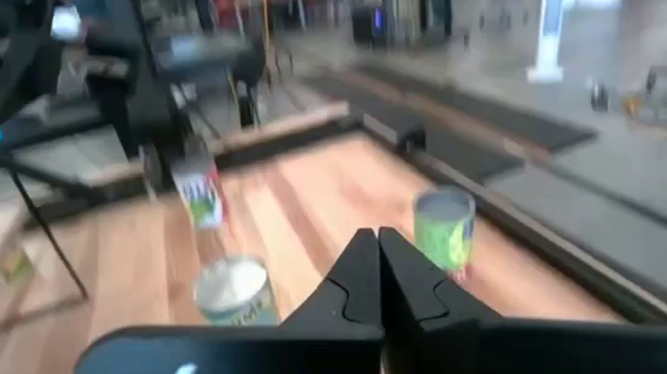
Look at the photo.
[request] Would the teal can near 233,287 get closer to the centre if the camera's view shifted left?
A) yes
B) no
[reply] A) yes
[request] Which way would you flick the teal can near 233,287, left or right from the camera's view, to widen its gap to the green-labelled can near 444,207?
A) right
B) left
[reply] B) left
